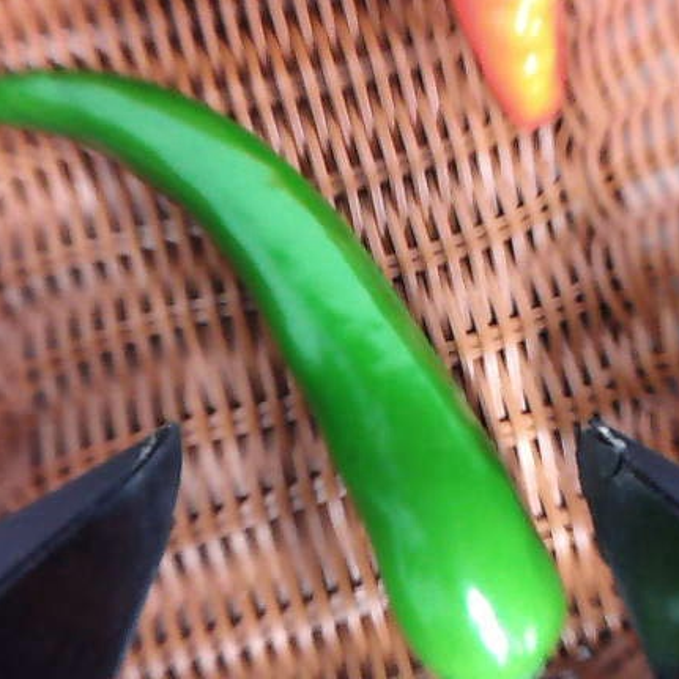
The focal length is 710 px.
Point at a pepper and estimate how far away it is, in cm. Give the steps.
Position in the image: (323, 325)
Endpoints: (70, 71), (555, 645)
Size in pixels = √((555 - 70)² + (645 - 71)²) = 751 px
Physical size ≈ 14.5 cm
Distance = focal length · physical size / size in pixels = 710 · 14.5 / 751 = 13.7 cm
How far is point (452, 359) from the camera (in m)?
0.159
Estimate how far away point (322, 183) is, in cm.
16.1
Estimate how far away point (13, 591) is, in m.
0.070
